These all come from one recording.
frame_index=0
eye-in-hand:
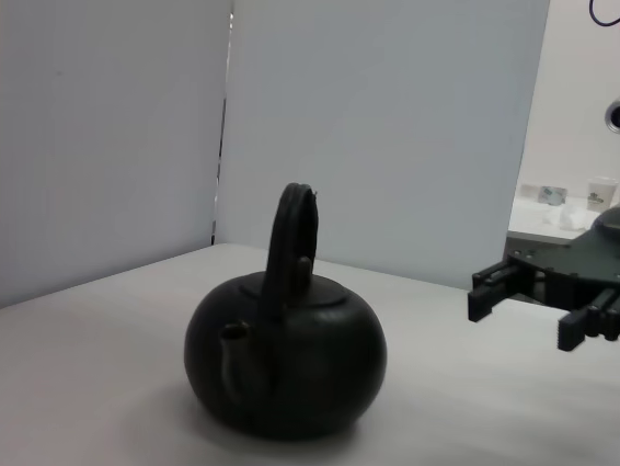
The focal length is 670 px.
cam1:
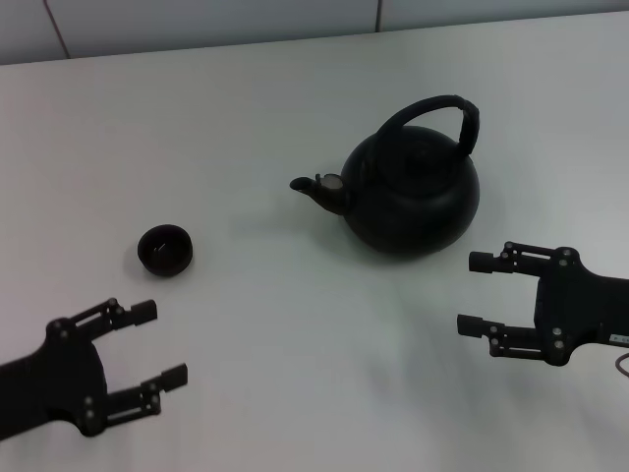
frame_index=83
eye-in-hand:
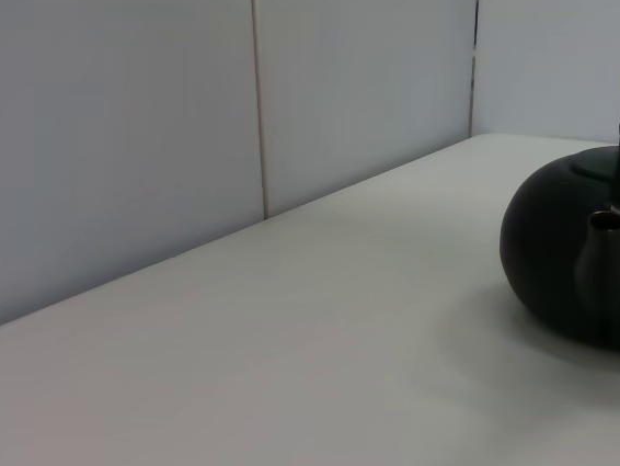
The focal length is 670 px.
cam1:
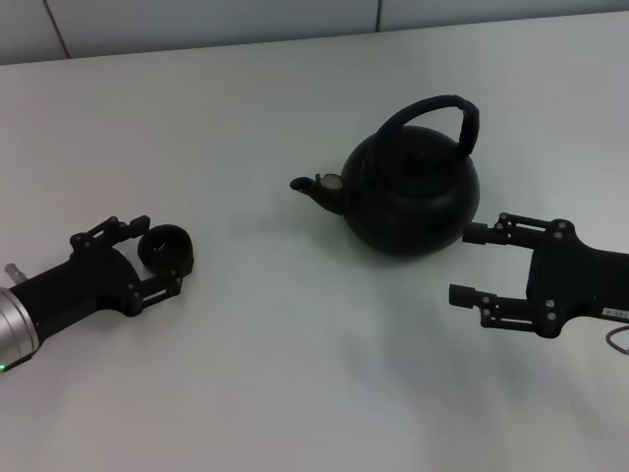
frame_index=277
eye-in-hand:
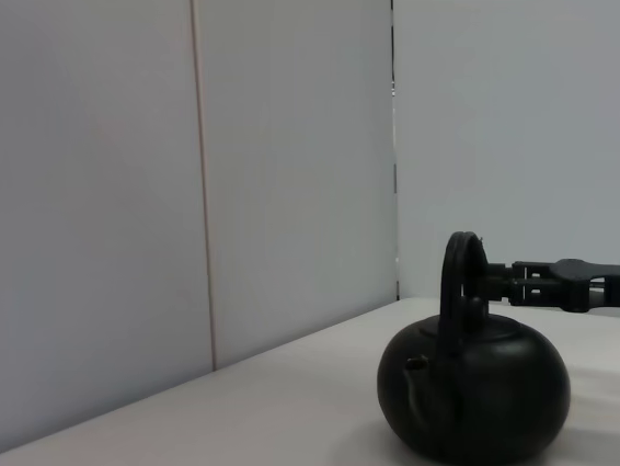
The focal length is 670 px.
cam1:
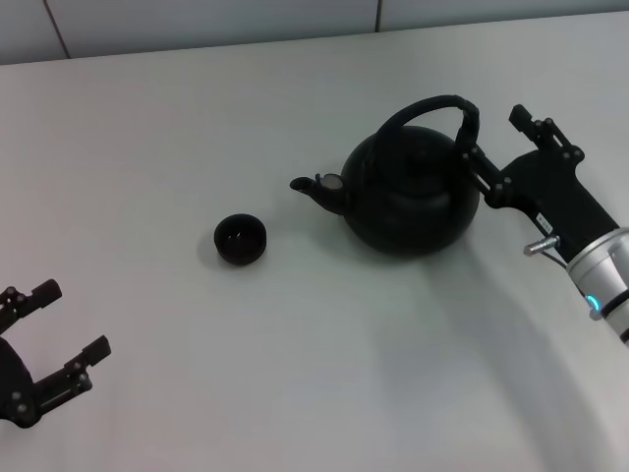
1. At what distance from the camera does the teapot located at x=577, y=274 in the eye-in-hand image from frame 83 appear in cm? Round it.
That's 30 cm.
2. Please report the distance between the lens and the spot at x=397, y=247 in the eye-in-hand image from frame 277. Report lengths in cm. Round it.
100 cm or so.
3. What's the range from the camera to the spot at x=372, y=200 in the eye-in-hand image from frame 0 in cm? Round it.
87 cm or so.
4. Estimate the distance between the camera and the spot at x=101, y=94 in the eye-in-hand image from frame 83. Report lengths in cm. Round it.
Looks like 42 cm.
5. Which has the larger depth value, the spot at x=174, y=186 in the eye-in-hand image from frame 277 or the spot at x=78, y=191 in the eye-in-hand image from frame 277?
The spot at x=174, y=186 in the eye-in-hand image from frame 277 is the more distant one.
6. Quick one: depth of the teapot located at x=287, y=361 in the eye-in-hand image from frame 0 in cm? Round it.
I'd estimate 38 cm.
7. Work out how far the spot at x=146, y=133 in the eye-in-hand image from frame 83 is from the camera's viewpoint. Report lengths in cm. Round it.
The spot at x=146, y=133 in the eye-in-hand image from frame 83 sits about 46 cm away.
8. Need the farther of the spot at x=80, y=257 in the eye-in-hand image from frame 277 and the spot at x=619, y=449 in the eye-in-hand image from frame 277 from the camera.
That would be the spot at x=80, y=257 in the eye-in-hand image from frame 277.
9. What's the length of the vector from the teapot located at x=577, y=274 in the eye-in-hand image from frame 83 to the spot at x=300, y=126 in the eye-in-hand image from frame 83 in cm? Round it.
approx 34 cm
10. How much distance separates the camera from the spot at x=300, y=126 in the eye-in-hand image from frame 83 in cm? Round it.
Looks like 59 cm.
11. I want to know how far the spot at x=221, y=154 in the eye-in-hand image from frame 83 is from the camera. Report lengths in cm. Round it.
I'd say 52 cm.
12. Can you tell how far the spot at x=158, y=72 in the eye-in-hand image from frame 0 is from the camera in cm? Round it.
About 75 cm.
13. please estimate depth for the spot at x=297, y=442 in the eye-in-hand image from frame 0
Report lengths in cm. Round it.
Close to 41 cm.
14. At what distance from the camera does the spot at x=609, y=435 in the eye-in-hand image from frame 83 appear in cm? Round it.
Close to 28 cm.
